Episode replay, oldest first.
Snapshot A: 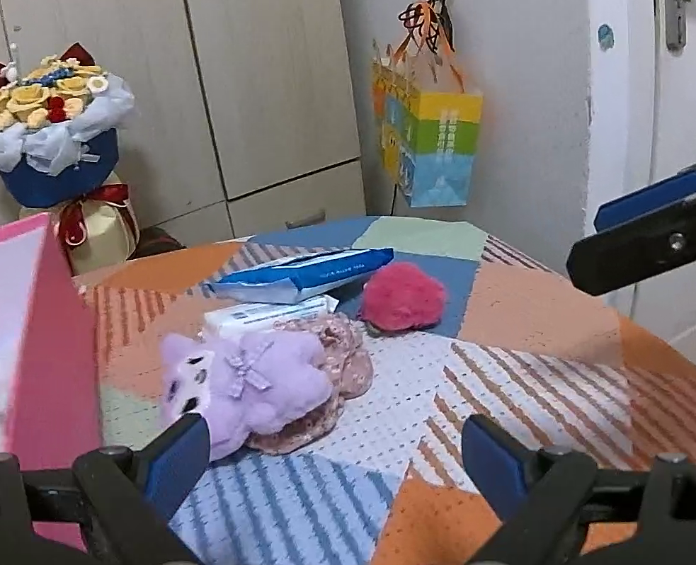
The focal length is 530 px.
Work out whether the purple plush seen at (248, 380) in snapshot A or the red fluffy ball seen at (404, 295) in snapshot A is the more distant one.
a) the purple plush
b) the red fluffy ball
b) the red fluffy ball
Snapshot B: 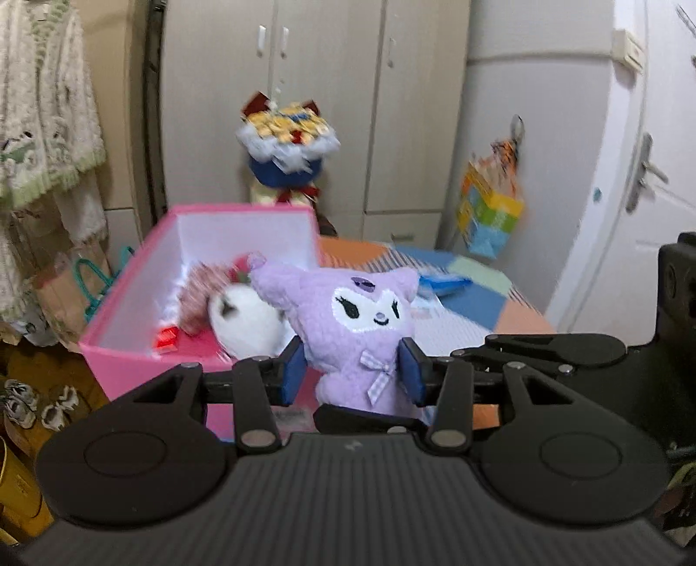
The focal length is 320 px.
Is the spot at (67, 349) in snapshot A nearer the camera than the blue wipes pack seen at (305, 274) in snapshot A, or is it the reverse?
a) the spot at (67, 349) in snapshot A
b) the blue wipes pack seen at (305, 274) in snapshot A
a) the spot at (67, 349) in snapshot A
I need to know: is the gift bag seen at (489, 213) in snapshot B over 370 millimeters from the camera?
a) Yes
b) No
a) Yes
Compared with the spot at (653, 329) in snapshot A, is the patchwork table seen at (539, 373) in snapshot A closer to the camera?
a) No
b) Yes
b) Yes
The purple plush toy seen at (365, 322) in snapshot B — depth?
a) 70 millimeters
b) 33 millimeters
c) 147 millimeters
c) 147 millimeters
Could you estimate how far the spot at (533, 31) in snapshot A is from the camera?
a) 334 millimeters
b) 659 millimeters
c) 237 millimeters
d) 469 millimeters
b) 659 millimeters
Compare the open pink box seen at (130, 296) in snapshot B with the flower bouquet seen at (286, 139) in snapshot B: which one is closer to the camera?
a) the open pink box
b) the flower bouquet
a) the open pink box
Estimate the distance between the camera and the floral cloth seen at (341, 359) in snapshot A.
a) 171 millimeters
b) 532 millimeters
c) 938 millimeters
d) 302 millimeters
d) 302 millimeters
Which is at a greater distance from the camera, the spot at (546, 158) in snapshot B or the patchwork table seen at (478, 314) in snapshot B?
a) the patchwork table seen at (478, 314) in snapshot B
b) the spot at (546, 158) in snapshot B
b) the spot at (546, 158) in snapshot B
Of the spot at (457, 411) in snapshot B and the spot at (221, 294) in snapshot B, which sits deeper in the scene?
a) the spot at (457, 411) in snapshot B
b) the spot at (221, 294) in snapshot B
b) the spot at (221, 294) in snapshot B
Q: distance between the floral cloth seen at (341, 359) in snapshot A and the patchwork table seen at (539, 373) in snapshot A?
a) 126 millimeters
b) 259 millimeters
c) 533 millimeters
a) 126 millimeters
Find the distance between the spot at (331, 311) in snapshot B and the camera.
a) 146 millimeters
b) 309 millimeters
a) 146 millimeters
